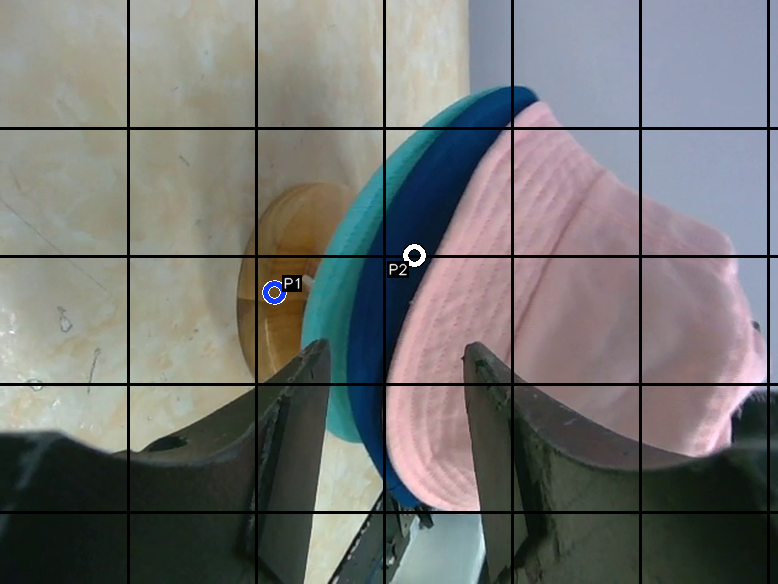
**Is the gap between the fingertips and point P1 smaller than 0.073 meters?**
Nope.

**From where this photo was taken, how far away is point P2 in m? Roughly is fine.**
0.20 meters.

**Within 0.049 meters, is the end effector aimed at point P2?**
Yep.

